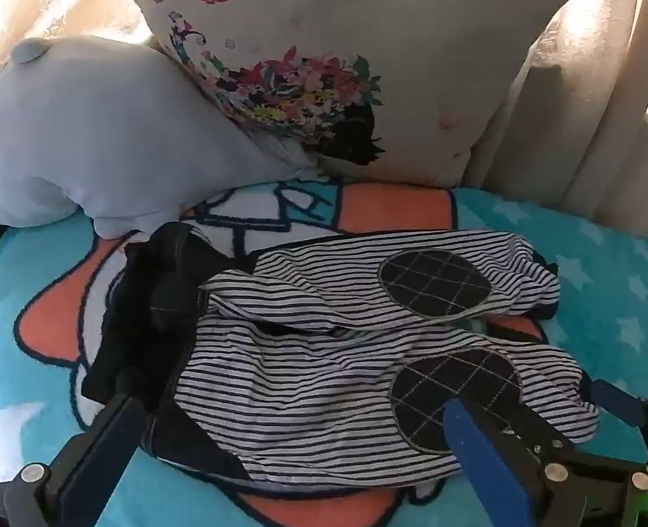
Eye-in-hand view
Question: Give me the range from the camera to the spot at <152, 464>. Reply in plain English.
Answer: The z-distance from the camera to the spot at <152, 464> is 20.7 cm.

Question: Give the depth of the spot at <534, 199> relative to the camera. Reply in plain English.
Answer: The scene depth at the spot at <534, 199> is 44.7 cm.

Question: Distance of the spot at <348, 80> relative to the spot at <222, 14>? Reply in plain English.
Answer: Going straight from the spot at <222, 14> to the spot at <348, 80> covers 11.3 cm.

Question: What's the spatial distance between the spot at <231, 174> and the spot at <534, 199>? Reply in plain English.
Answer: The 3D distance between the spot at <231, 174> and the spot at <534, 199> comes to 41.5 cm.

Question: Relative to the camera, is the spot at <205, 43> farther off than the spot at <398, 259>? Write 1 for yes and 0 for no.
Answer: 0

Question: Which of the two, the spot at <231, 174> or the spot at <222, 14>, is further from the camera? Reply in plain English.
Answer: Between the spot at <231, 174> and the spot at <222, 14>, the greater distance from the camera belongs to the spot at <231, 174>.

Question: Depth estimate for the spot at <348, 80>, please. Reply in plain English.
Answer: The range from the camera to the spot at <348, 80> is 25.8 cm.

